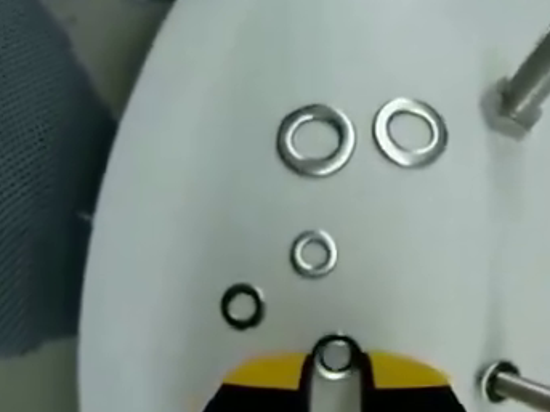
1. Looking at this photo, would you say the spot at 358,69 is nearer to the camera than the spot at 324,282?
No
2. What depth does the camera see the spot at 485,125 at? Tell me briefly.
The spot at 485,125 sits 142 millimetres from the camera.
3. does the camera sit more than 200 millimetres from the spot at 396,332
No
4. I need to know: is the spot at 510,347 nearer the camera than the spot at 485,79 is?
Yes
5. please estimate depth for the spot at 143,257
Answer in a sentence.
The camera's distance to the spot at 143,257 comes out to 150 millimetres.
